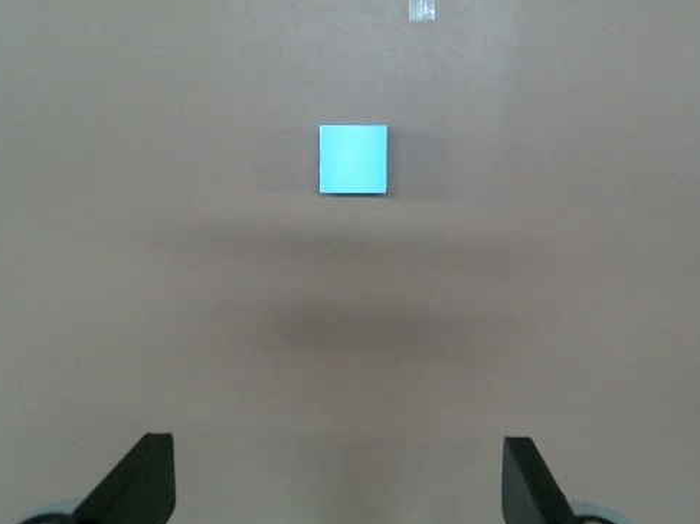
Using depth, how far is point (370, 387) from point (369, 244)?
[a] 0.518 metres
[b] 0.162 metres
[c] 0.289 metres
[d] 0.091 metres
b
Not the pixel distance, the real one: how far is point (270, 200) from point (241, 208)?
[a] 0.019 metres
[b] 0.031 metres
b
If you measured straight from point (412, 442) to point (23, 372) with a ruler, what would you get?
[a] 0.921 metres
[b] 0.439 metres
b
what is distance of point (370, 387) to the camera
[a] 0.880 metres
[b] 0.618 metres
b
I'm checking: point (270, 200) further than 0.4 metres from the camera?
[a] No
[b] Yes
b
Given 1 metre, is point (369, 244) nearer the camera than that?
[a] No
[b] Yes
b
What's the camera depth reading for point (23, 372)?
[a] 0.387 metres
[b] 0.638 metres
b
